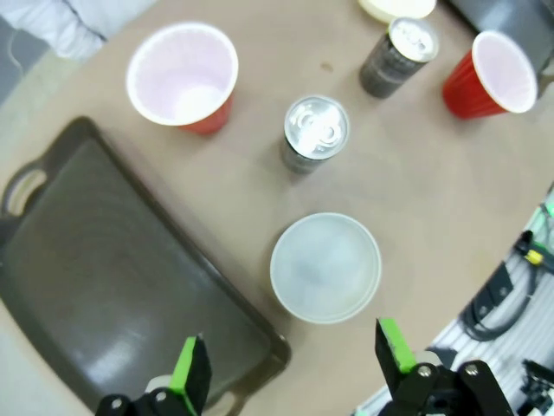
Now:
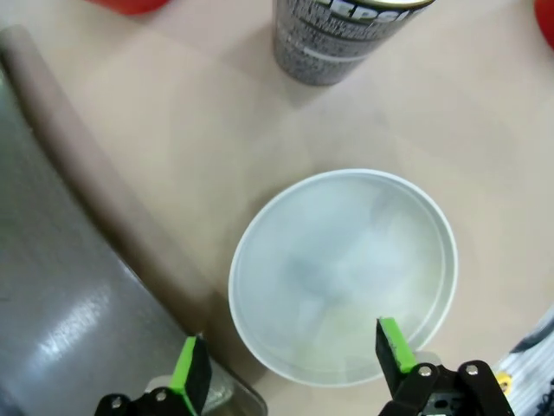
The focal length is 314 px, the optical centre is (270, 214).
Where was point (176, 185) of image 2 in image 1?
[235, 228]
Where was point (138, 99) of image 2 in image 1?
[211, 183]
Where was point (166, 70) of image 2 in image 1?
[225, 168]
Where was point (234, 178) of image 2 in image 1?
[265, 223]
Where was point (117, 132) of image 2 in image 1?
[201, 201]
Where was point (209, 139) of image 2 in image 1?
[251, 204]
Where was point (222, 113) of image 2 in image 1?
[256, 190]
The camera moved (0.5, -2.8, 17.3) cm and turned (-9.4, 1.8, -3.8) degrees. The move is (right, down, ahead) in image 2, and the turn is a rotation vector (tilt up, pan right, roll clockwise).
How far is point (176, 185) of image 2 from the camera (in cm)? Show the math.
Match in image 1: (235, 228)
Lens distortion: small
With the camera's turn undone = (235, 228) rotated by (9.4, -1.8, 3.8) degrees = (226, 174)
Shift in x = 226 - 176 = 50 px
Pixels from centre = 226 - 270 = -44 px
Depth = (focal length · move right - pixels from centre · move ahead) / shift = (314 · 0.5 - (-44) · 17.3) / 50 = (157 - (-761.2)) / 50 = 918.2 / 50 = 18.4 cm
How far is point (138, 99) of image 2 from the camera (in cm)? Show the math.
Match in image 1: (211, 183)
Lens distortion: too large to triangulate
Estimated depth ≈ 16.8 cm
